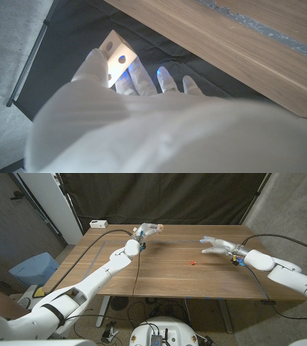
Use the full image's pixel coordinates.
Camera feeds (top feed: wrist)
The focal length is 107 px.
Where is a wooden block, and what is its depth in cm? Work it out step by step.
Position in the image: (117, 57)
Opposite edges: (98, 48), (124, 70)
Size in the image = sqrt((124 - 98)^2 + (70 - 48)^2) = 34 px
True size: about 3.8 cm
Distance from the camera = focal length * true size / size in the image = 107 * 3.8 / 34 = 12.0 cm
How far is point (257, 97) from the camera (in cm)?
42.9
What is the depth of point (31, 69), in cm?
67.7
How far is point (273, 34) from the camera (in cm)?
18.7
